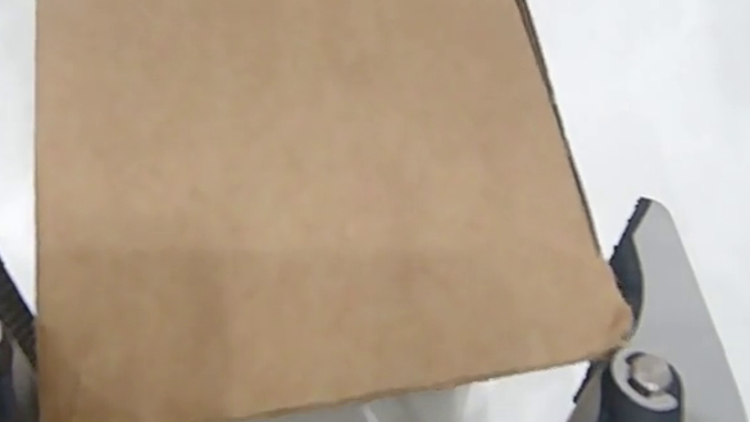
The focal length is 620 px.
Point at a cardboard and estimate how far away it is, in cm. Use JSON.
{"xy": [304, 169], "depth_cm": 9.6}
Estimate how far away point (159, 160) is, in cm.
9.5
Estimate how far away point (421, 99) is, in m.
0.104
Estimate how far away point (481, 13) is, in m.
0.112
